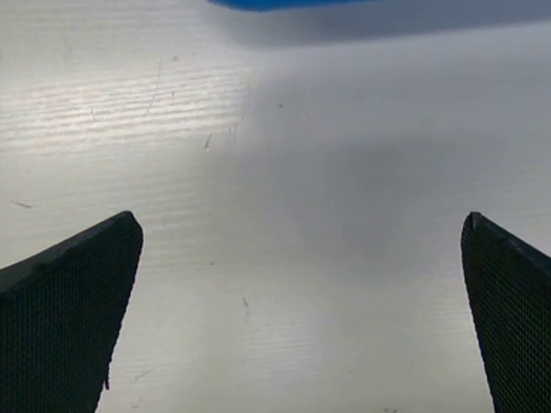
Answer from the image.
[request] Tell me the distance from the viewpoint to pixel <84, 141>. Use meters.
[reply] Its depth is about 0.337 meters.
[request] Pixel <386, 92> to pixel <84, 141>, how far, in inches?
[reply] 7.3 inches or so.
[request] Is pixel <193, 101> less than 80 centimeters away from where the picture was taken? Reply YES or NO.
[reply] YES
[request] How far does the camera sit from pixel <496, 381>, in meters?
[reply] Around 0.119 meters.
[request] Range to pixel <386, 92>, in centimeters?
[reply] Pixel <386, 92> sits about 33.8 centimeters away.
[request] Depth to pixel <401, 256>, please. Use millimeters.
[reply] Pixel <401, 256> sits about 356 millimeters away.
